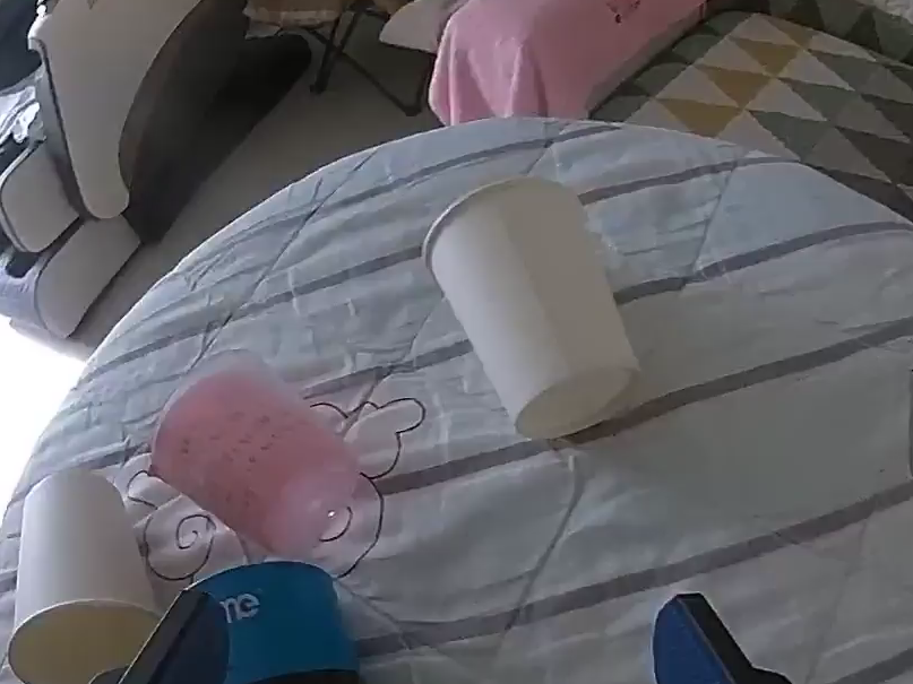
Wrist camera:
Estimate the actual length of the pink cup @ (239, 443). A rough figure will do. 8 centimetres.
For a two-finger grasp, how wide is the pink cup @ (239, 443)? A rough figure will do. 6 centimetres.
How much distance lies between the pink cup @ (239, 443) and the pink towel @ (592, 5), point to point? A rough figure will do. 78 centimetres.
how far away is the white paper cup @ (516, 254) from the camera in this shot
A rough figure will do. 26 centimetres.
